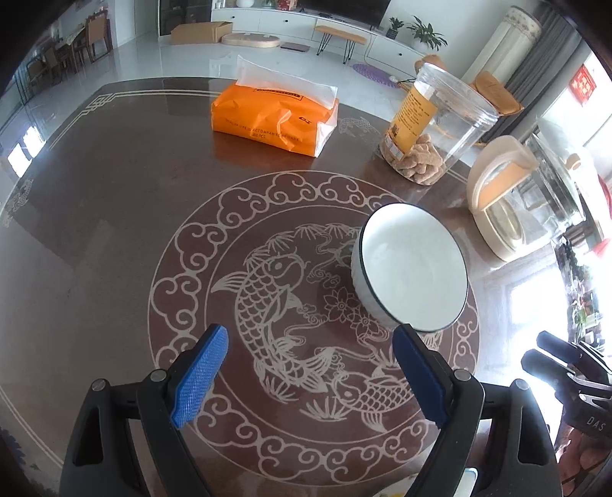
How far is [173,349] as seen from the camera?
0.161 meters

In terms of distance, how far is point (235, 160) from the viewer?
24.4 cm

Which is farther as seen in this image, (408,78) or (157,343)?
(408,78)

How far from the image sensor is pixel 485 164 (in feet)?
0.718

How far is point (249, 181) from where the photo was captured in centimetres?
23.7

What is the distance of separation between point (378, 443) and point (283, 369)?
11.9 centimetres

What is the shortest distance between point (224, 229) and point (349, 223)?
0.416 feet

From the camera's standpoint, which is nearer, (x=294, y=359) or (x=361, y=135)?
(x=294, y=359)

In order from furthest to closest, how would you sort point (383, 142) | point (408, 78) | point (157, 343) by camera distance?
point (408, 78) > point (383, 142) > point (157, 343)

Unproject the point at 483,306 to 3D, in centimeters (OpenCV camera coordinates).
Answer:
(23.6, 5.9, 25.2)

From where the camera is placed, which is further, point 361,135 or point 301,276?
point 361,135

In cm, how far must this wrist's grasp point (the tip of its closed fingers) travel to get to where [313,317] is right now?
7.0

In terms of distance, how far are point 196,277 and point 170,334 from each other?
0.055 m

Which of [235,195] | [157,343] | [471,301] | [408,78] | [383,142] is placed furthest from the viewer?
[408,78]

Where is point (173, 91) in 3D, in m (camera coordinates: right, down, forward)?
(-0.240, -0.304, 0.280)

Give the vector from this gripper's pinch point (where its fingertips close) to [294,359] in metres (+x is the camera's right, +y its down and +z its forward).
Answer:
(-0.012, 0.045, 0.052)

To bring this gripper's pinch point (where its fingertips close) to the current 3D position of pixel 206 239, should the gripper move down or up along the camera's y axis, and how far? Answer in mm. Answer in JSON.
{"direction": "up", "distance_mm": 56}

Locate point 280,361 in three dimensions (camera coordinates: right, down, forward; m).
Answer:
(-0.023, 0.080, 0.179)

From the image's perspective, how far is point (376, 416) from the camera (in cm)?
17.6

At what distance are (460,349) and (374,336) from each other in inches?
4.75

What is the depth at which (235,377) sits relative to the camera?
0.166 metres

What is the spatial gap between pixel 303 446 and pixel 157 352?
0.478ft

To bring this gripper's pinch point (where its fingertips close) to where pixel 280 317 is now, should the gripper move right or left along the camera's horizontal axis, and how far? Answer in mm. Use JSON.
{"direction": "left", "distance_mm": 24}

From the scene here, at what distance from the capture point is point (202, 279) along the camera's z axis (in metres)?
0.189

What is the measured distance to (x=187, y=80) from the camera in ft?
0.979

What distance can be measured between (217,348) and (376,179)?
0.881 feet

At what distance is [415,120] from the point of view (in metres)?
0.221
